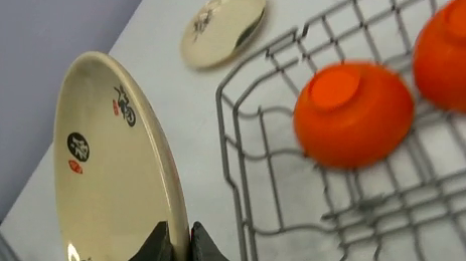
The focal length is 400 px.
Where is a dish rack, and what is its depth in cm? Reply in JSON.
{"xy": [404, 228], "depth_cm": 32.1}
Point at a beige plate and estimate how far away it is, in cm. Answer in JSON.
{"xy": [227, 22], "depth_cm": 60.7}
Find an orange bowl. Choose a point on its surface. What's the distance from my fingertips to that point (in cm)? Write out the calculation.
Where the fingertips would meet: at (181, 219), depth ≈ 14.9 cm
Orange bowl: at (354, 109), depth ≈ 33.7 cm
Ahead = object depth - fingertip depth = 33.7 - 14.9 = 18.8 cm
Right of the fingertips ≈ 14.6 cm
Down from the fingertips ≈ -7.1 cm
Straight-line distance = sqrt(ahead^2 + right^2 + down^2) = sqrt(18.8^2 + 14.6^2 + (-7.1)^2) = 24.8 cm
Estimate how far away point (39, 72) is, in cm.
77.8
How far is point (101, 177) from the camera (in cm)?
21.4
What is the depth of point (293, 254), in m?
0.375
